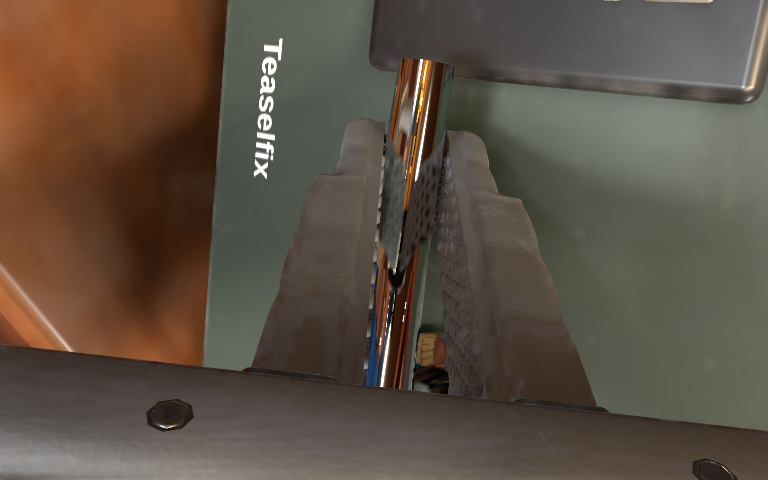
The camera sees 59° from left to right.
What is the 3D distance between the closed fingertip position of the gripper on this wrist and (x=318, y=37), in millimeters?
74

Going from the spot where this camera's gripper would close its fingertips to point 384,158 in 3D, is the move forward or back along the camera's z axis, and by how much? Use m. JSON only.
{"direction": "back", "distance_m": 0.027}

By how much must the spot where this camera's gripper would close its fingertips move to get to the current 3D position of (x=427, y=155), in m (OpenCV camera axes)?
(0.003, 0.001, -0.026)

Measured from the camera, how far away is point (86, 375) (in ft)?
0.249

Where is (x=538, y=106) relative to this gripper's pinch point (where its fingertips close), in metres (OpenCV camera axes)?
(0.039, -0.018, 0.003)

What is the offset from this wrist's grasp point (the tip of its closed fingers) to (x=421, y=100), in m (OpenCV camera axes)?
(0.002, -0.013, -0.029)

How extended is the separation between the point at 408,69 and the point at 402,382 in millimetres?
86

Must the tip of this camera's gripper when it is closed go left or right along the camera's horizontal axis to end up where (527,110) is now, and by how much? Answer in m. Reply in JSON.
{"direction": "right", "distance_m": 0.036}

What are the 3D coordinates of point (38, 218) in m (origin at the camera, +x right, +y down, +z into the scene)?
(-0.131, -0.008, 0.259)

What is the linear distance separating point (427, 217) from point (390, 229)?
1.1 centimetres

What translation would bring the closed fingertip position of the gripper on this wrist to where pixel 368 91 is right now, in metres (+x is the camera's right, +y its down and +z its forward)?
(-0.014, -0.029, 0.035)

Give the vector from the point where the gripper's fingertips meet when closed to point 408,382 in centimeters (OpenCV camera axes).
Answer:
(-0.1, 6.4, -1.3)

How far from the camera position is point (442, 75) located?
0.586 ft

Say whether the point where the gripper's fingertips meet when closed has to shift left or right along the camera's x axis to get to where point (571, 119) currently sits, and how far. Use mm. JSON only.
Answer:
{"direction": "right", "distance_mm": 48}

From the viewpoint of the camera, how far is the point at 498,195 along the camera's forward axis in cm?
16.1

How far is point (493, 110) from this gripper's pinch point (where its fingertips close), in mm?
34

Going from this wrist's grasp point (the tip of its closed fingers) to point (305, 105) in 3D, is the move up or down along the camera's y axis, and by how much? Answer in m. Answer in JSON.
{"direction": "up", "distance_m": 0.027}

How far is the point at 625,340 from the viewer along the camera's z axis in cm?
20.3

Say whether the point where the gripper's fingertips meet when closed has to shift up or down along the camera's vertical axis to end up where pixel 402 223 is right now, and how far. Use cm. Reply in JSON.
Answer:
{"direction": "down", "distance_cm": 1.9}
